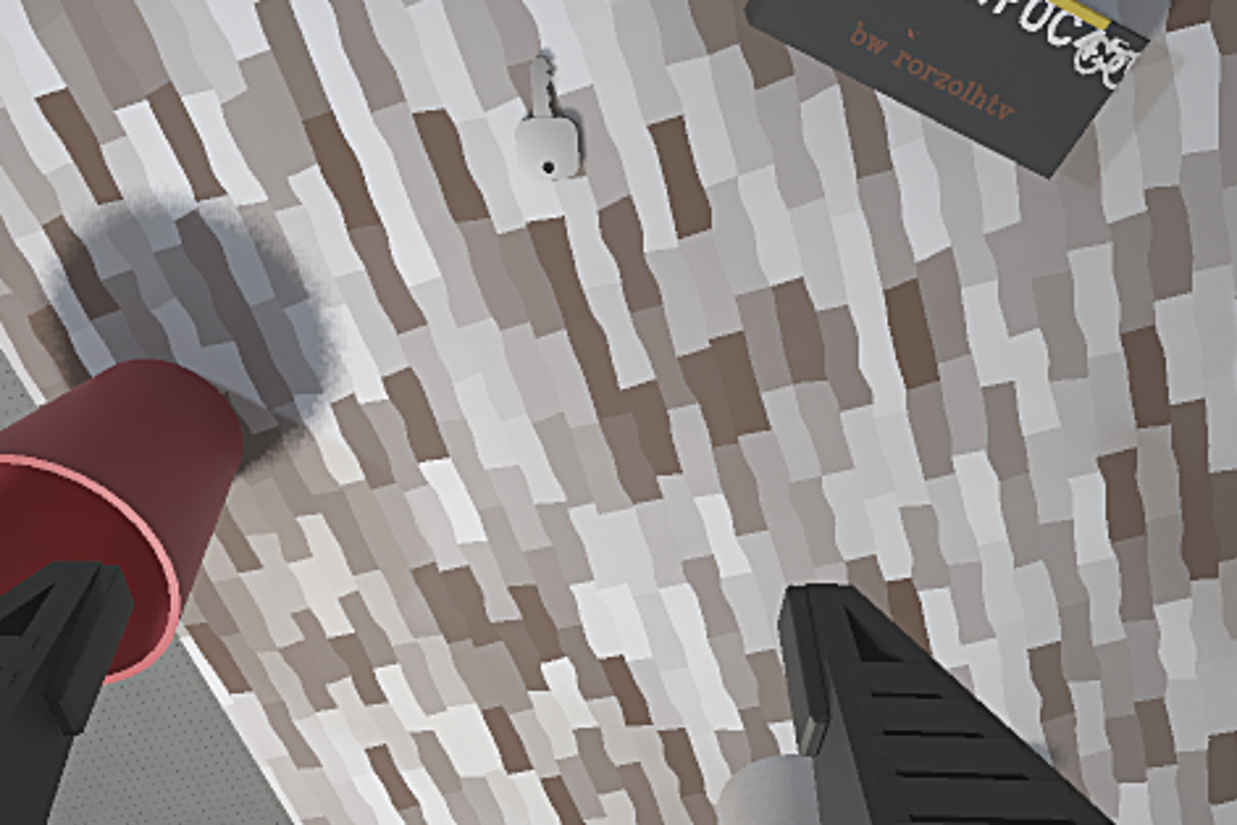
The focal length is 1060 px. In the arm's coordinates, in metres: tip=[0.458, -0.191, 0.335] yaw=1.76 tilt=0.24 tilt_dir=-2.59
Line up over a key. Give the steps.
Key: pixel (547, 132)
Where the gripper would land: (608, 73)
Offset right in the image ≈ -0.018 m
Offset up in the image ≈ -0.019 m
Image right, in the arm's axes = (cos(yaw), sin(yaw)) = (cos(1.76), sin(1.76)) = (-0.188, 0.982)
Image up, in the arm's axes = (-sin(yaw), cos(yaw)) = (-0.982, -0.188)
Move = offset right × image right + offset up × image up = -0.018 × (-0.188, 0.982) + (-0.019) × (-0.982, -0.188) = (0.022, -0.014) m
Target = tip + move = (0.458, -0.191) + (0.022, -0.014) = (0.480, -0.205) m
Length of the move = √(0.022² + (-0.014)²) = 0.026 m
Lined up already (within 0.02 m)? 0.026 ≥ 0.02, so no
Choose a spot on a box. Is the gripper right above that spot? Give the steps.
Box: pixel (938, 24)
Where the gripper would land: (608, 73)
Offset right in the image ≈ 0.093 m
Offset up in the image ≈ 0.024 m
Image right, in the arm's axes = (cos(yaw), sin(yaw)) = (cos(1.76), sin(1.76)) = (-0.188, 0.982)
Image up, in the arm's axes = (-sin(yaw), cos(yaw)) = (-0.982, -0.188)
Move = offset right × image right + offset up × image up = 0.093 × (-0.188, 0.982) + 0.024 × (-0.982, -0.188) = (-0.041, 0.087) m
Target = tip + move = (0.458, -0.191) + (-0.041, 0.087) = (0.417, -0.104) m
Length of the move = √((-0.041)² + 0.087²) = 0.096 m
Lined up (within 0.02 m)? 0.096 ≥ 0.02, so no
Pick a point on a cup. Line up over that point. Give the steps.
Cup: pixel (38, 516)
Where the gripper would land: (608, 73)
Offset right in the image ≈ -0.198 m
Offset up in the image ≈ -0.162 m
Image right, in the arm's axes = (cos(yaw), sin(yaw)) = (cos(1.76), sin(1.76)) = (-0.188, 0.982)
Image up, in the arm's axes = (-sin(yaw), cos(yaw)) = (-0.982, -0.188)
Move = offset right × image right + offset up × image up = -0.198 × (-0.188, 0.982) + (-0.162) × (-0.982, -0.188) = (0.196, -0.164) m
Target = tip + move = (0.458, -0.191) + (0.196, -0.164) = (0.654, -0.355) m
Length of the move = √(0.196² + (-0.164)²) = 0.256 m
Lined up already (within 0.02 m)? 0.256 ≥ 0.02, so no
